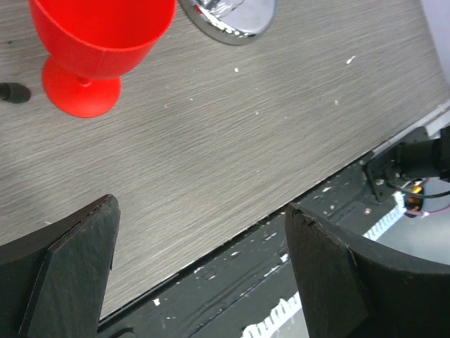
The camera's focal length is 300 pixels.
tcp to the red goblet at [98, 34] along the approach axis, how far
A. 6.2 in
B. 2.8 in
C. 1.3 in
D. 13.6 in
A
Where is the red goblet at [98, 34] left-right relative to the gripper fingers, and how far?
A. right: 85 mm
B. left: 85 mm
B
